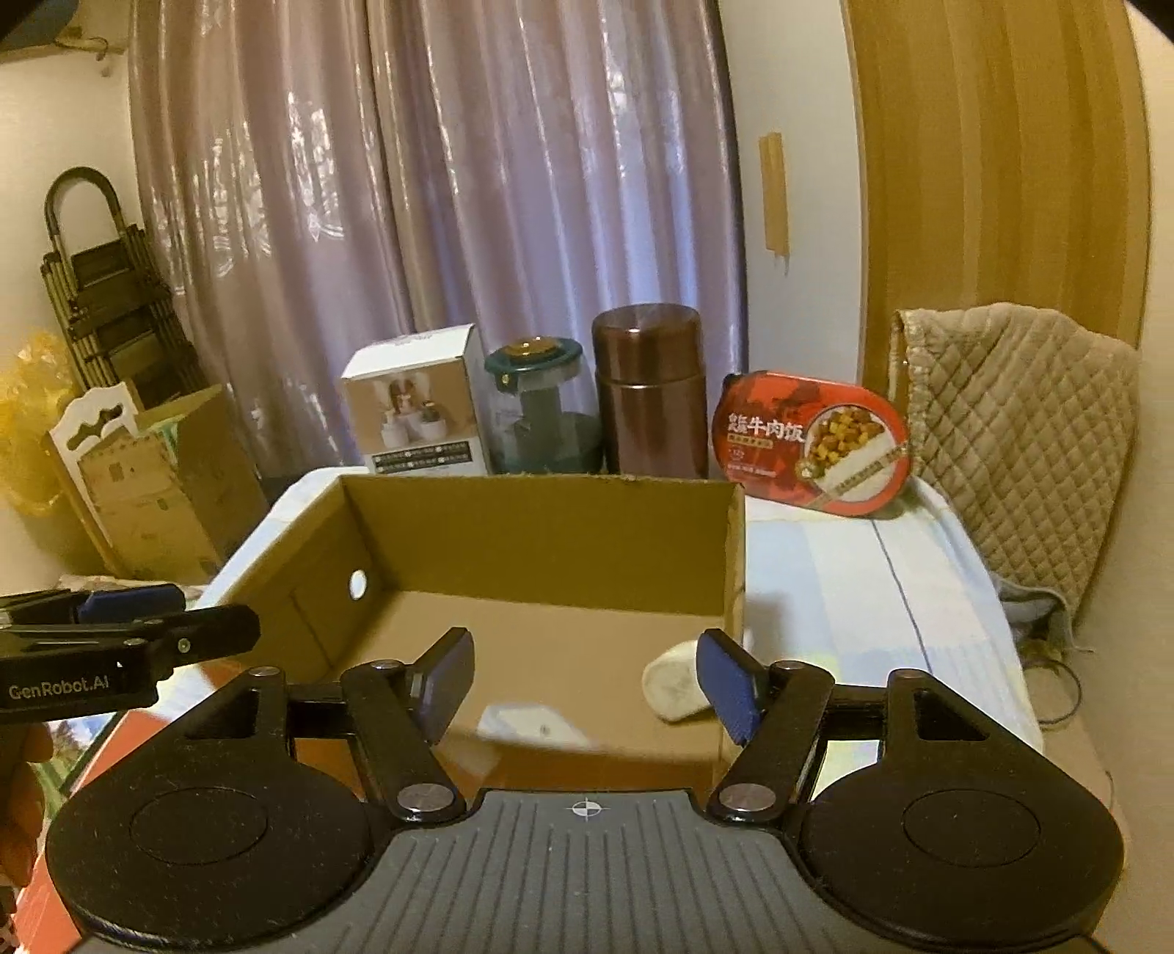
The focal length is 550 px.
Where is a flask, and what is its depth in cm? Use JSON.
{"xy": [650, 393], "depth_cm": 51.6}
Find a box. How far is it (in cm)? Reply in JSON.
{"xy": [544, 514], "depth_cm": 41.0}
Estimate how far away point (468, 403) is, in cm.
53.1
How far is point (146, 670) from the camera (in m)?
0.126
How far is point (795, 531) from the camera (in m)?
0.506
